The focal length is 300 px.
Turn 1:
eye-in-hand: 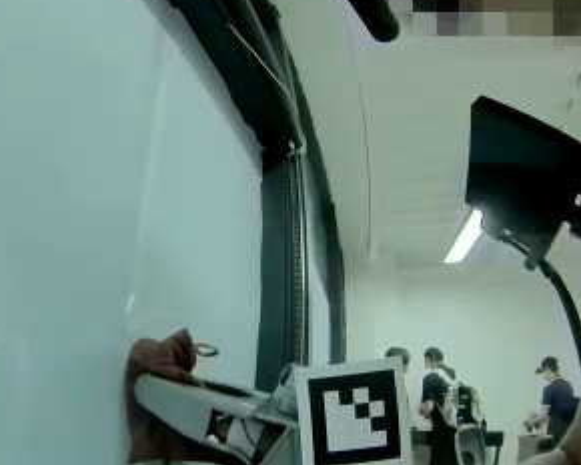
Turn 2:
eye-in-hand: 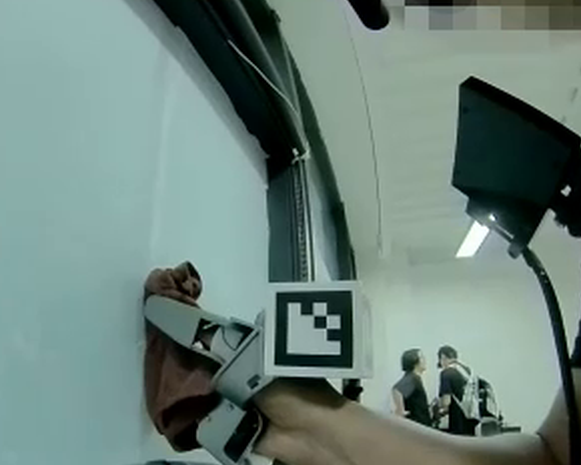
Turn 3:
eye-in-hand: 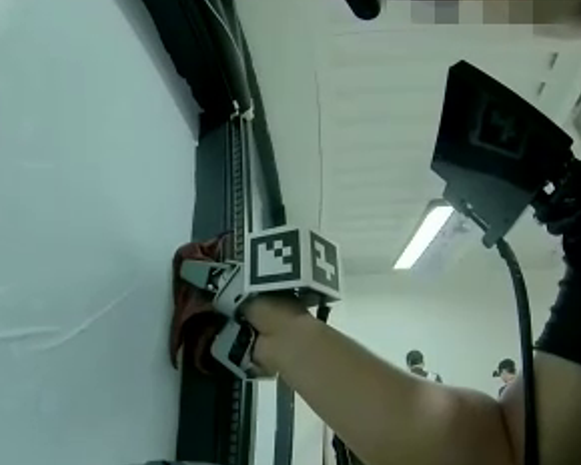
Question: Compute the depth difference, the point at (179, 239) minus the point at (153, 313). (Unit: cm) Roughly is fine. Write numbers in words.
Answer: twelve centimetres

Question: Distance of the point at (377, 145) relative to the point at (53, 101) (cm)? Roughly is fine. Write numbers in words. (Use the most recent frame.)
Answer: two hundred forty-three centimetres

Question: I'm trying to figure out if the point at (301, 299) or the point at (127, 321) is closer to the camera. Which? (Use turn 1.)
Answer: the point at (127, 321)

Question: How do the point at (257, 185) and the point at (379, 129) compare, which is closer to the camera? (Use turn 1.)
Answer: the point at (257, 185)

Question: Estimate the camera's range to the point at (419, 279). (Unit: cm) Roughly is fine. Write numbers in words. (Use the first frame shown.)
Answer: four hundred nine centimetres

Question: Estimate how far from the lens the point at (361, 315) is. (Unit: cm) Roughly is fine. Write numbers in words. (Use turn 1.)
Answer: three hundred fifty-one centimetres

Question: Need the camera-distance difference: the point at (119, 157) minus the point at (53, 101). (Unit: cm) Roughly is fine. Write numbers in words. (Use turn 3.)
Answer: ten centimetres

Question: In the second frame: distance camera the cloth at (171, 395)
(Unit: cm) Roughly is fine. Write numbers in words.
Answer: twenty-one centimetres

